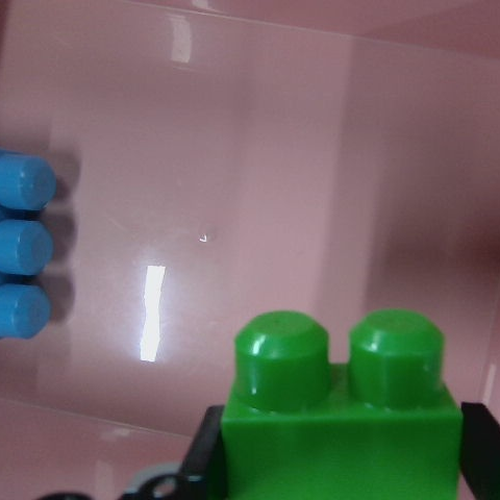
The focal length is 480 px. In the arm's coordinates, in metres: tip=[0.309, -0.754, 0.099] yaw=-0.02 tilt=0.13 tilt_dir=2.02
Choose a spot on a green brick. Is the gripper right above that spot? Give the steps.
Green brick: at (367, 427)
Going straight down, the gripper lands at: (345, 427)
Offset right in the image ≈ 0.006 m
Offset up in the image ≈ 0.010 m
Image right, in the arm's axes = (cos(yaw), sin(yaw)) = (cos(-0.02), sin(-0.02)) = (1.000, -0.020)
Image up, in the arm's axes = (-sin(yaw), cos(yaw)) = (0.020, 1.000)
Move = offset right × image right + offset up × image up = 0.006 × (1.000, -0.020) + 0.010 × (0.020, 1.000) = (0.006, 0.010) m
Goal = tip + move = (0.309, -0.754) + (0.006, 0.010) = (0.315, -0.744) m
Length of the move = √(0.006² + 0.010²) = 0.012 m
Lined up (within 0.02 m)? 0.012 < 0.02, so yes
